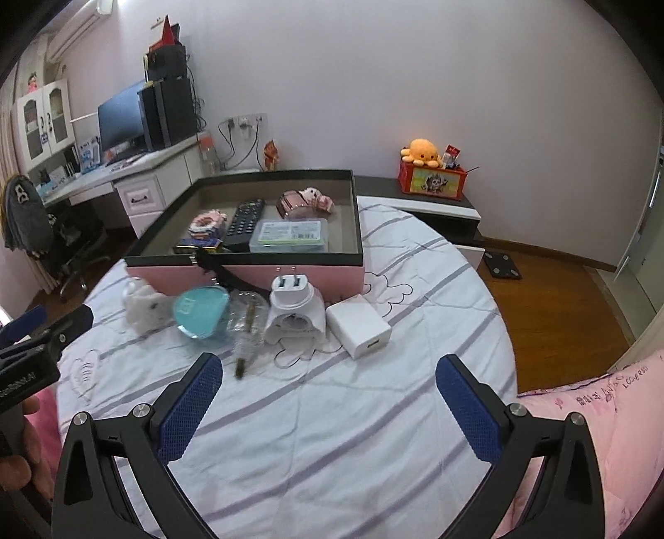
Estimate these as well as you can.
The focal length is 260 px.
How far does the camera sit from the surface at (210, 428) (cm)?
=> Somewhere near 16.4 cm.
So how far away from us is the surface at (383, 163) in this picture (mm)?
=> 1306 mm or so.
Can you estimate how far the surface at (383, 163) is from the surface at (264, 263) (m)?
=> Roughly 1.312 m.
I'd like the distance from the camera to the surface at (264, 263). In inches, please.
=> Roughly 9.3 in from the viewpoint.
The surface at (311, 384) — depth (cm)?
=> Around 19.7 cm.
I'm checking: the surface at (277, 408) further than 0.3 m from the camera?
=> no
